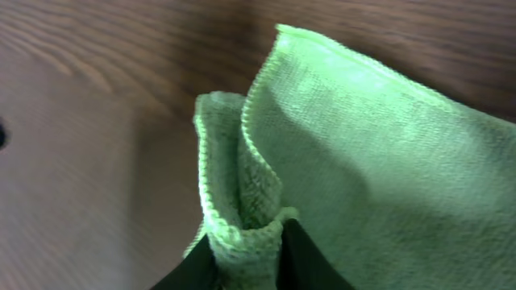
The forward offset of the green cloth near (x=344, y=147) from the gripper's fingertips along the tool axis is 4.8cm.
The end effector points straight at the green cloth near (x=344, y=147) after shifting 4.5cm right and 1.4cm up.
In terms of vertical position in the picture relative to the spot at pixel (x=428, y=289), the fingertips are further up.
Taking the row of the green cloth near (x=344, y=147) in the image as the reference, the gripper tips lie below it.
